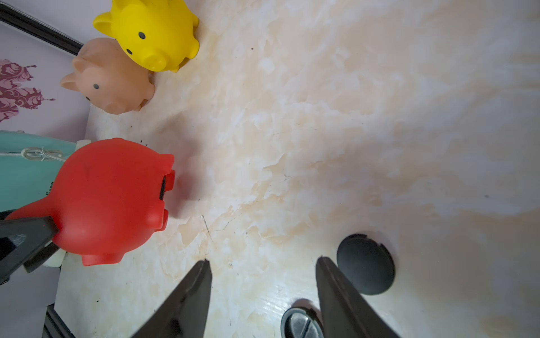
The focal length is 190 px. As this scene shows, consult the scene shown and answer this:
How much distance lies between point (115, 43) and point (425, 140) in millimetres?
430

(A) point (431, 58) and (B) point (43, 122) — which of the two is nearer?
(A) point (431, 58)

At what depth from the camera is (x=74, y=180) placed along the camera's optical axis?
165mm

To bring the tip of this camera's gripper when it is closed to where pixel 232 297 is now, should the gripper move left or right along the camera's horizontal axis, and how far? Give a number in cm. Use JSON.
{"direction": "left", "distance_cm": 3.2}

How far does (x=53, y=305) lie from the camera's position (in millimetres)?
509

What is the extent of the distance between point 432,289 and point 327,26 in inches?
8.15

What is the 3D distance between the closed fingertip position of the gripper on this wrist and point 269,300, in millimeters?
97

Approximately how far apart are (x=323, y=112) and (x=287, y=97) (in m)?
0.042

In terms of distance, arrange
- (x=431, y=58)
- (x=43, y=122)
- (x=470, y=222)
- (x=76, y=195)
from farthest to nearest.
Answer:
(x=43, y=122) → (x=76, y=195) → (x=431, y=58) → (x=470, y=222)

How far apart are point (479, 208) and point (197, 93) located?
0.310 meters

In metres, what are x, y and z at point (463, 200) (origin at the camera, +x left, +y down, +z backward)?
(-0.119, 0.021, -0.112)

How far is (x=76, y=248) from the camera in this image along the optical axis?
163mm

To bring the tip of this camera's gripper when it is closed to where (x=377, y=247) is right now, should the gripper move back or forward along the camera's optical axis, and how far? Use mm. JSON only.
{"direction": "forward", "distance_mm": 33}

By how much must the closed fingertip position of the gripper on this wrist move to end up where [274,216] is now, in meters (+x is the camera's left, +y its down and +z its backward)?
(-0.010, -0.003, -0.085)

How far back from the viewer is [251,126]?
0.215 meters

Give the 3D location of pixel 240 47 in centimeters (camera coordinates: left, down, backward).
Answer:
(2.9, -14.0, -24.6)

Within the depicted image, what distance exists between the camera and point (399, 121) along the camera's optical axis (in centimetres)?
13.6

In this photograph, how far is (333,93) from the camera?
0.167 m

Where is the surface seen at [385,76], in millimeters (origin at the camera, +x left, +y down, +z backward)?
(-95, -62, -146)

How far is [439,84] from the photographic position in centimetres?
12.7

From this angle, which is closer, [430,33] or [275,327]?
[430,33]

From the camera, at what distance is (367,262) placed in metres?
0.130

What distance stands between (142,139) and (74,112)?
469 mm

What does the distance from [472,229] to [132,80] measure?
43.8 cm

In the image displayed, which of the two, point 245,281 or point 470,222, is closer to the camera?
point 470,222

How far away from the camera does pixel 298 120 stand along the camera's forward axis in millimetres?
182

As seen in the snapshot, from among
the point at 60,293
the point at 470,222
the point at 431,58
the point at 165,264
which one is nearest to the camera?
the point at 470,222
